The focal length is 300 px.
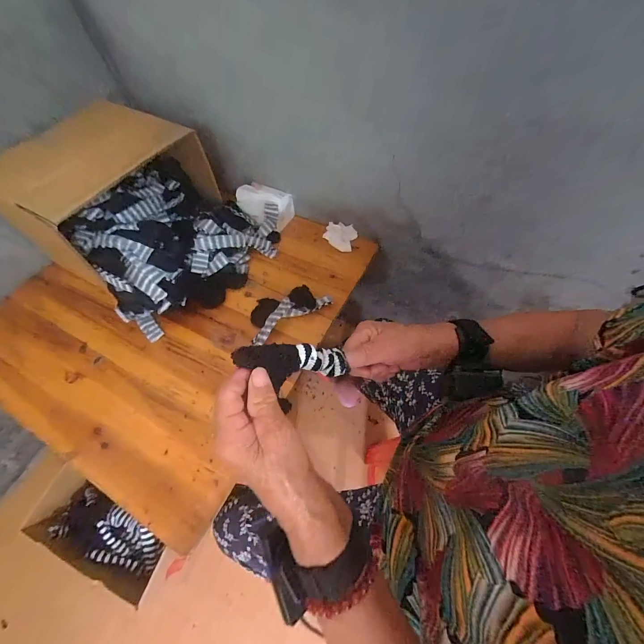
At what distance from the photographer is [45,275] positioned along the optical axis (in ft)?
2.47

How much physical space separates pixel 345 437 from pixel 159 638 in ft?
2.21

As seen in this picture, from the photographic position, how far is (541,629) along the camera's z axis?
168 mm

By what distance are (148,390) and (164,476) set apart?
176 mm

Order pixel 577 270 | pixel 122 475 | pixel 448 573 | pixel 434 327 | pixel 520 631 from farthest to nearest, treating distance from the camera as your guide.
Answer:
pixel 577 270 → pixel 122 475 → pixel 434 327 → pixel 448 573 → pixel 520 631

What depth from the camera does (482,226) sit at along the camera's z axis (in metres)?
0.61

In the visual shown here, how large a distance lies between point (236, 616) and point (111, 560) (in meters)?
0.37

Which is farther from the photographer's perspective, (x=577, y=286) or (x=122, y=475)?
(x=577, y=286)

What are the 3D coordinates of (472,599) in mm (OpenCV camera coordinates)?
(106, 197, 214)

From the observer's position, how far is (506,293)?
702mm

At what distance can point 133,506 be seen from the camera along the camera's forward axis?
0.50 meters

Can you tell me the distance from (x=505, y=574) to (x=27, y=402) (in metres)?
0.81

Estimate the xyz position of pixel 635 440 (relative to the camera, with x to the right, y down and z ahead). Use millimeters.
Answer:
(198, 75, 191)

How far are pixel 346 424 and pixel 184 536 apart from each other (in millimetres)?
607

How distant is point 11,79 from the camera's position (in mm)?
609

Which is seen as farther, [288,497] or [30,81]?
[30,81]

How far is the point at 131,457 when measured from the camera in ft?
1.77

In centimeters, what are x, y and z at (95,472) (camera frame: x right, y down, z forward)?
(-39.6, 26.2, 52.7)

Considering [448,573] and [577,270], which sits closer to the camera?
[448,573]

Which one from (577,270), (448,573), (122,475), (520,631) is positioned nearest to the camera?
(520,631)

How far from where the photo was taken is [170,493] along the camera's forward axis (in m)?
0.51

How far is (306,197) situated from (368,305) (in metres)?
0.40

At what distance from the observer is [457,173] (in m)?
0.57
